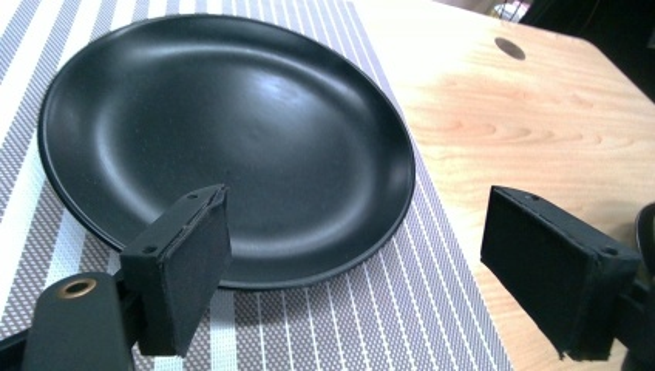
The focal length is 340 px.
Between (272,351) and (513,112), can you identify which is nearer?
(272,351)

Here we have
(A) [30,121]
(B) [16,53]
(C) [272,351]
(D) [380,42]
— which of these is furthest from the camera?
(D) [380,42]

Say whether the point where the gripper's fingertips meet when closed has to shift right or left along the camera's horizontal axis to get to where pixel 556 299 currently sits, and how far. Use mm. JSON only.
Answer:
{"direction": "right", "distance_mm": 38}

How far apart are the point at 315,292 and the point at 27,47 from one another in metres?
0.236

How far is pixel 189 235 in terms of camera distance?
0.229 ft

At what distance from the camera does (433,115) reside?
0.311 m

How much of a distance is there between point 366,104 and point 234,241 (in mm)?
144

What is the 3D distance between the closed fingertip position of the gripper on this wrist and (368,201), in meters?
0.105

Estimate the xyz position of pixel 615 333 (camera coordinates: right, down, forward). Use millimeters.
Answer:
(55, 28, 63)

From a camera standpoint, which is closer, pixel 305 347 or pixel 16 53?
pixel 305 347

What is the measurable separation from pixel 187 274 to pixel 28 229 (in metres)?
0.138

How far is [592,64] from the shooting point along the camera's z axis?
52.8cm

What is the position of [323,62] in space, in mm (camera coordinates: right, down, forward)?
(-3, -98, 267)

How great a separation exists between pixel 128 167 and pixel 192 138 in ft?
0.133

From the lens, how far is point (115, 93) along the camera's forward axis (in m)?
0.200

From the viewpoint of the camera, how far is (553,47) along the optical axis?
1.703ft

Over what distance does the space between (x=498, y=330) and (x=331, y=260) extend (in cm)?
11.8

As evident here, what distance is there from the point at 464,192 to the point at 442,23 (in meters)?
0.281

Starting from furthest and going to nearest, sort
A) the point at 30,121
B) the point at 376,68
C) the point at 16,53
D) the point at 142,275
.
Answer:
the point at 376,68 → the point at 16,53 → the point at 30,121 → the point at 142,275

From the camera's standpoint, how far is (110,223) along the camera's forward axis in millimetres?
147

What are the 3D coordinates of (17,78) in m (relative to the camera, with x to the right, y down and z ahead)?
(-0.183, -0.064, 0.197)

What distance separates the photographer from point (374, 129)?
248 millimetres

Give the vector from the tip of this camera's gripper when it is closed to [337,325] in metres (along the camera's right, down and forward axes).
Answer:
(-0.004, 0.065, 0.061)

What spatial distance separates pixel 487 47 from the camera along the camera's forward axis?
17.29 inches

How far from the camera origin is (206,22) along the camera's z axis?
240 mm

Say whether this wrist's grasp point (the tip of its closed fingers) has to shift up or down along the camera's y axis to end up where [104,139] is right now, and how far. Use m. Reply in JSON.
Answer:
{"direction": "up", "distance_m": 0.033}

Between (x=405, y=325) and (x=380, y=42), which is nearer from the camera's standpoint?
(x=405, y=325)
